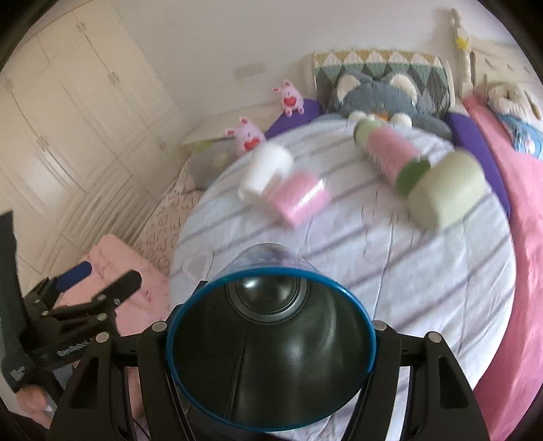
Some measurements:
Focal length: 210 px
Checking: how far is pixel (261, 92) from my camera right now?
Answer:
125.8 centimetres.
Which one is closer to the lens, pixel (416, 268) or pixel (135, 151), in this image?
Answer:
Pixel (416, 268).
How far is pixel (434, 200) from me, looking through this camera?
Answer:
16.8 centimetres.
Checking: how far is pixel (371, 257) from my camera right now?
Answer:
22.0 centimetres.
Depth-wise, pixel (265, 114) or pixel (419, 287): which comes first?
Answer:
Pixel (419, 287).
